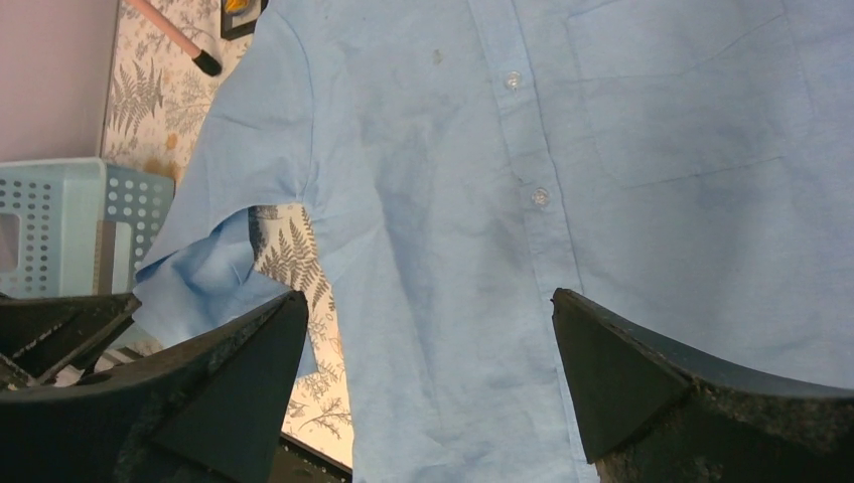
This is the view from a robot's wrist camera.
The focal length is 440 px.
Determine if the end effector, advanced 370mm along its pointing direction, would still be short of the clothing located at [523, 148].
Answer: Nope.
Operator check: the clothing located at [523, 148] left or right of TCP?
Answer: Right.
